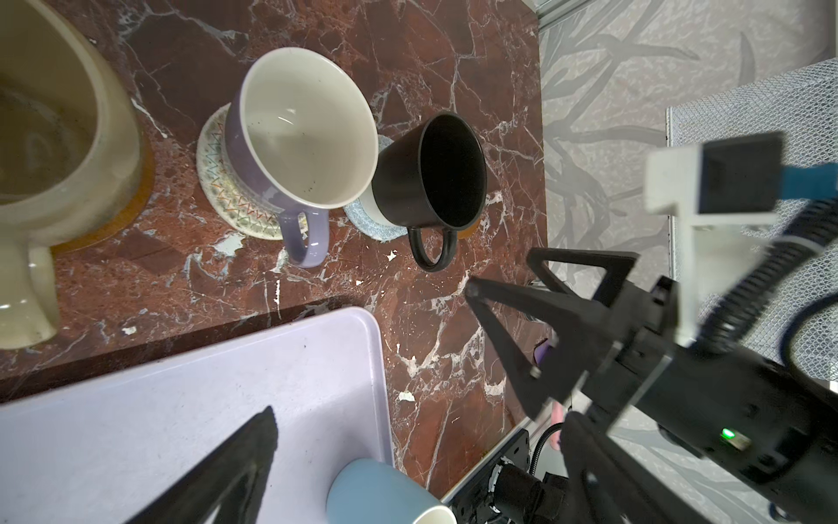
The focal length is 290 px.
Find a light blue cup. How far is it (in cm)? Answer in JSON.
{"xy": [373, 495], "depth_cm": 24.6}
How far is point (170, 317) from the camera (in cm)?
20.4
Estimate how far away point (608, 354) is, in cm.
13.3
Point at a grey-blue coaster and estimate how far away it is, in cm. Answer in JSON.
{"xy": [379, 232], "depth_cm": 31.7}
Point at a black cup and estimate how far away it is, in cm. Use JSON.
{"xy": [420, 204], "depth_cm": 22.9}
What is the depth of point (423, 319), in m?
0.369
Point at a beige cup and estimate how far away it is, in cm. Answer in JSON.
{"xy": [71, 137], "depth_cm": 16.1}
